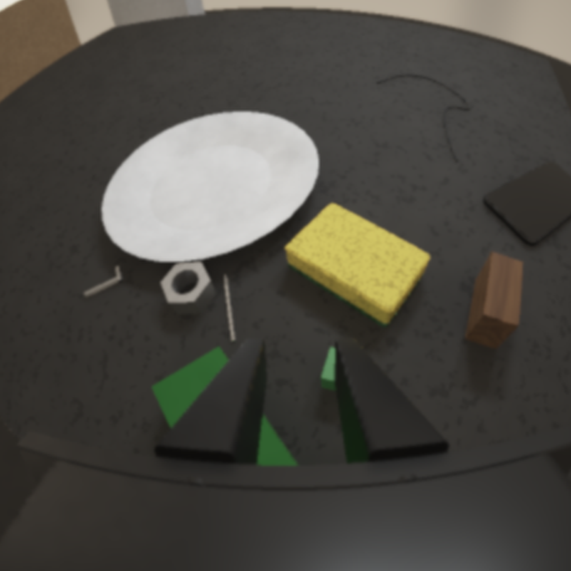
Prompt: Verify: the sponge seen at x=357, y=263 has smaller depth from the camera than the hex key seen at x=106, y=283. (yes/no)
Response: Yes

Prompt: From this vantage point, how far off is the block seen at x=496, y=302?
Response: Maybe 21.9 cm.

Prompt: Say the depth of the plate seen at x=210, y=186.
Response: Looks like 37.0 cm.

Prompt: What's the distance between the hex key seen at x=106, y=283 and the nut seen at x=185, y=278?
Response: That's roughly 8.6 cm.

